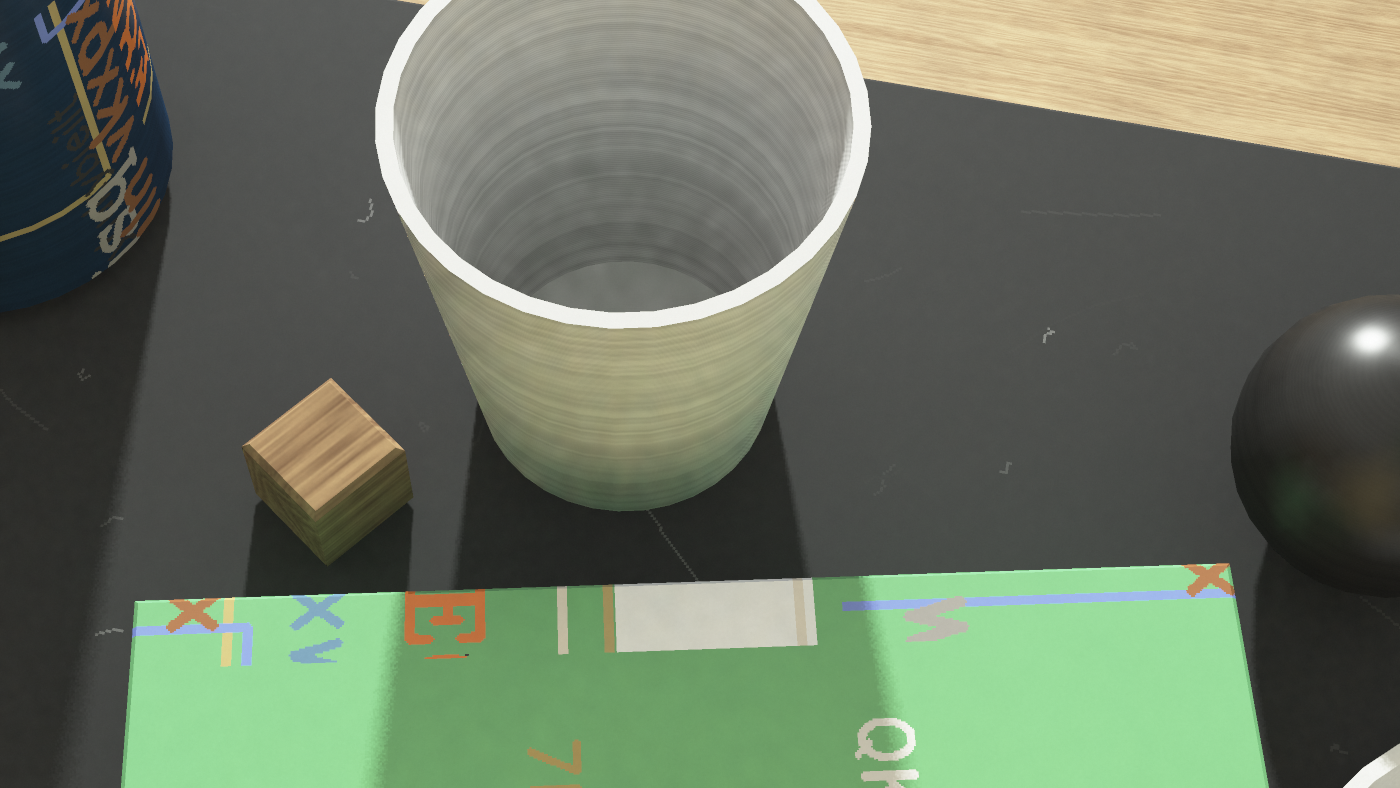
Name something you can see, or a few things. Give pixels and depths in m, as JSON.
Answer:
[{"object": "cup", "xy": [623, 217], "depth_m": 0.476}]

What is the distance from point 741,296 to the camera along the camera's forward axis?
38.1cm

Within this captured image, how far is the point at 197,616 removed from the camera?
41.1 centimetres

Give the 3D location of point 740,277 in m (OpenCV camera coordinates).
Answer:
(0.008, -0.023, 0.473)

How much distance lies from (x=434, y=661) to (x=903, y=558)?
0.331 feet

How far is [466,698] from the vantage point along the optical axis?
15.94 inches

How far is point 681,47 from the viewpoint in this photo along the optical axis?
1.432 feet

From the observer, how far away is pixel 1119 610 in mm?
416

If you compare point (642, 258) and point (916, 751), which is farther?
point (642, 258)

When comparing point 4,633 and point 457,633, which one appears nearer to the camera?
point 457,633

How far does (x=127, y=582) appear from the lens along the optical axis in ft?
1.486

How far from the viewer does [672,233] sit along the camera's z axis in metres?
0.478

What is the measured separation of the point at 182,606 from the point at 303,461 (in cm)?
4.2

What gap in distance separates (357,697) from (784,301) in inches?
3.94

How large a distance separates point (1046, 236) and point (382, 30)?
0.152m

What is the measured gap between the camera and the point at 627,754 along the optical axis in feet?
1.314

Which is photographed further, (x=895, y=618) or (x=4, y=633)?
(x=4, y=633)

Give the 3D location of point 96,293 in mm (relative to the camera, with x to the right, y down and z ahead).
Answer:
(-124, -21, 485)
